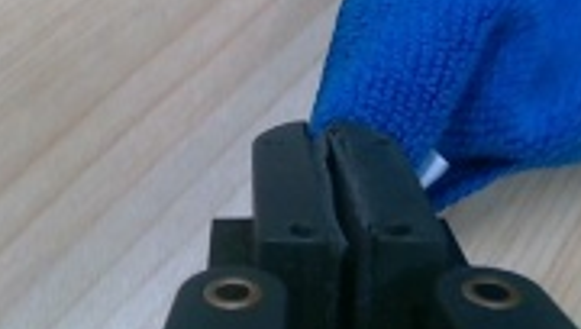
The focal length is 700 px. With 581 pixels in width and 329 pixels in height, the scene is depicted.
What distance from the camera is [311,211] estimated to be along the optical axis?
0.09 m

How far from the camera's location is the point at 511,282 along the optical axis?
75mm

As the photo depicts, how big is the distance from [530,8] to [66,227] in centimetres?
10.9

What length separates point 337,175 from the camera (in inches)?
3.88

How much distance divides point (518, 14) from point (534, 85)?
0.055 ft

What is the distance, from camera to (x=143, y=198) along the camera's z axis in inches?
5.95

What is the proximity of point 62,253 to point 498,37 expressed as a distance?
99 millimetres

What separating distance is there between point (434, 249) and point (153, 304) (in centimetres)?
7.9

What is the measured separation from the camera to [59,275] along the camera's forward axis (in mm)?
143

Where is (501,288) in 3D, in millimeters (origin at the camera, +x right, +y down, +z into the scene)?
(22, 13, 74)

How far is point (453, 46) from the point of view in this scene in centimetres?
12.8

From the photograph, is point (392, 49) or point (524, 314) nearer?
point (524, 314)

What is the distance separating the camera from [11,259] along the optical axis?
0.474 ft

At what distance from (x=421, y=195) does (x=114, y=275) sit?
7.9 centimetres

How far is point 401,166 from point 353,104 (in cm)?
3.3

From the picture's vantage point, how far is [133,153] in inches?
6.12

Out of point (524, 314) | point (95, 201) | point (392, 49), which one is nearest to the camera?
point (524, 314)

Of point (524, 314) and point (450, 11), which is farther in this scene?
point (450, 11)

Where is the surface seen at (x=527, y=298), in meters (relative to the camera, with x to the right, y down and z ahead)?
(0.024, 0.013, 0.073)

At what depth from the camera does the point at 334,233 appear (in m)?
0.08

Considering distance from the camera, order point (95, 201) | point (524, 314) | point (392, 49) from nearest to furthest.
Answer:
1. point (524, 314)
2. point (392, 49)
3. point (95, 201)

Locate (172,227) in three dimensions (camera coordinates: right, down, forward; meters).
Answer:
(-0.025, 0.013, 0.148)

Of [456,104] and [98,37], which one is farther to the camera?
[98,37]
